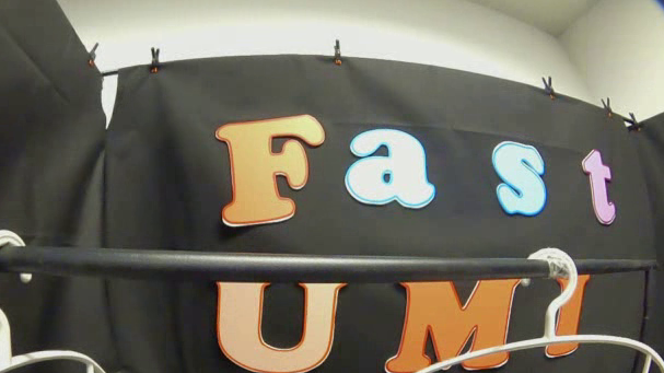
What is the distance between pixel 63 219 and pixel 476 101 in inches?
47.98

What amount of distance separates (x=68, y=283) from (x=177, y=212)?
0.35 m

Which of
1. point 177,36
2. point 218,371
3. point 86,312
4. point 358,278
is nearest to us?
point 358,278

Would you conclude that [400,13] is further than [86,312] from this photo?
Yes

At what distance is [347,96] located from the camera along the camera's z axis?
1031 millimetres

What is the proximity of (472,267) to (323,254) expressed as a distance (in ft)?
2.03

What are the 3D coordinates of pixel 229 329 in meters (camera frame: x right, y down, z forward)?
(-0.230, 0.379, 0.725)

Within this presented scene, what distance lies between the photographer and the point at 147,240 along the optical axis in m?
0.76

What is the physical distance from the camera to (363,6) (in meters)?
1.24

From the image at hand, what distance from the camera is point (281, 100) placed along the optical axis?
1000mm

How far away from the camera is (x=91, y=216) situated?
0.68m

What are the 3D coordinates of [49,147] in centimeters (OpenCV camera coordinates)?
(-56.8, -12.6, 55.4)

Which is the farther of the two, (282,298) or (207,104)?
(207,104)

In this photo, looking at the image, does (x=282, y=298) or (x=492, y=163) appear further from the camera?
(x=492, y=163)

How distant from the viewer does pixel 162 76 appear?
3.232 ft

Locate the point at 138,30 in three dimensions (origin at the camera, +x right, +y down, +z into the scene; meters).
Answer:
(-0.663, -0.726, 1.073)

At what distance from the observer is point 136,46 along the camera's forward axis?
104.4 cm

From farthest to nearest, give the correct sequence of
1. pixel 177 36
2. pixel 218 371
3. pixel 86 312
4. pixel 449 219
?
pixel 177 36
pixel 449 219
pixel 218 371
pixel 86 312

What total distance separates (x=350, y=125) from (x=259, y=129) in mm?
253

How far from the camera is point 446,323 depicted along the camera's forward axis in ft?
2.50

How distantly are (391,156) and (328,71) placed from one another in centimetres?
37.3

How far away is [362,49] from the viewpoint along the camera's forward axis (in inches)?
44.64

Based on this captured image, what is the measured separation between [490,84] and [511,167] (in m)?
0.36
